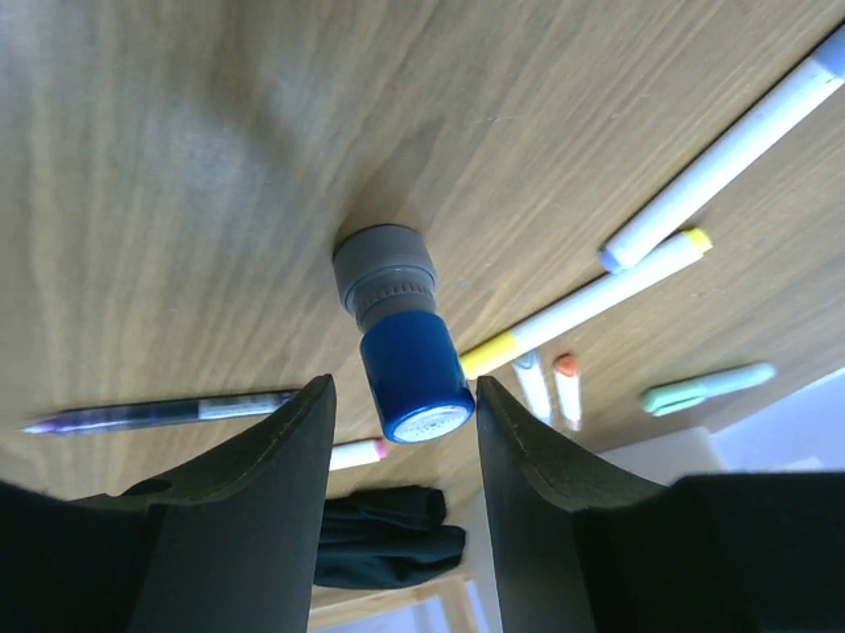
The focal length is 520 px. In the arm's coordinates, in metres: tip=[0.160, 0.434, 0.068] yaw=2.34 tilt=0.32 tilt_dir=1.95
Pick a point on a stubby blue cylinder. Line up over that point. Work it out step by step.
Stubby blue cylinder: at (417, 383)
Going straight down, the gripper lands at: (404, 387)
Error right in the picture ≈ 0.002 m
Error up in the picture ≈ 0.012 m
Picture right, in the arm's axes = (cos(yaw), sin(yaw)) = (cos(2.34), sin(2.34)) = (-0.696, 0.718)
Picture up, in the arm's axes = (-sin(yaw), cos(yaw)) = (-0.718, -0.696)
Move = error right · picture right + error up · picture up = 0.002 · (-0.696, 0.718) + 0.012 · (-0.718, -0.696) = (-0.010, -0.007) m
Goal = tip + move = (0.160, 0.434) + (-0.010, -0.007) = (0.150, 0.427) m
Length of the move = √((-0.010)² + (-0.007)²) = 0.012 m
Lined up before moving (within 0.02 m)? 0.012 < 0.02, so yes
